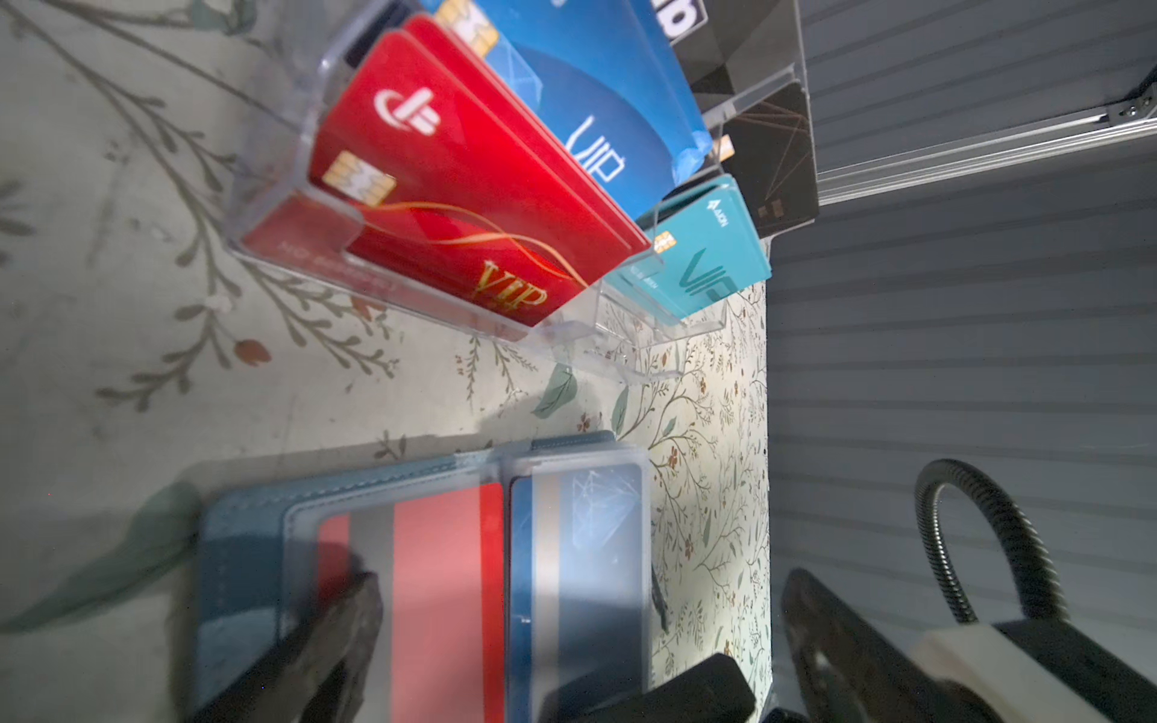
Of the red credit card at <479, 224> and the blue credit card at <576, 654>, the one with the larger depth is the blue credit card.
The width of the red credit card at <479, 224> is 5 centimetres.
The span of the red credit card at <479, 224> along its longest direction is 8 centimetres.
